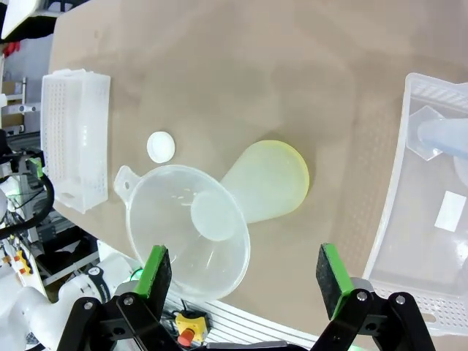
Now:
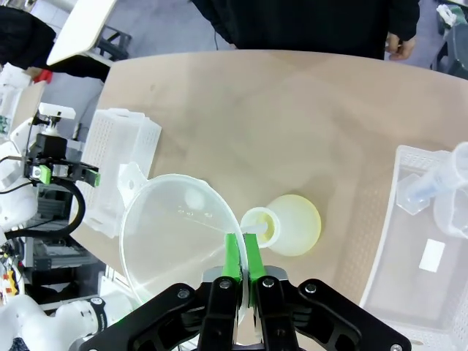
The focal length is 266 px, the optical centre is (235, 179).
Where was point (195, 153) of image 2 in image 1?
[150, 100]
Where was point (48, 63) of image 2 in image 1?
[3, 36]
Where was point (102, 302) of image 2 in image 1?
[100, 271]
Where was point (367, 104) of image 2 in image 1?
[358, 14]
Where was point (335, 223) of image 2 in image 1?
[327, 172]
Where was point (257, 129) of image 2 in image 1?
[216, 60]
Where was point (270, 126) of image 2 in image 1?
[232, 54]
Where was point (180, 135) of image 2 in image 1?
[131, 82]
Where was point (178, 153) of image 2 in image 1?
[132, 103]
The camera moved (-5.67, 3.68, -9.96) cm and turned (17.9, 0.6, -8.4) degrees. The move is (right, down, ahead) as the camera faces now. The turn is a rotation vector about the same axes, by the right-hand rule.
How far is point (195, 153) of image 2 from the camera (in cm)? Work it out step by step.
In image 1: (150, 100)
Lens distortion: too large to triangulate
Depth by eye ≈ 55.9 cm
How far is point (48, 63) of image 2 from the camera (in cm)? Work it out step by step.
In image 1: (3, 36)
Lens distortion: too large to triangulate
Depth by eye ≈ 110.6 cm
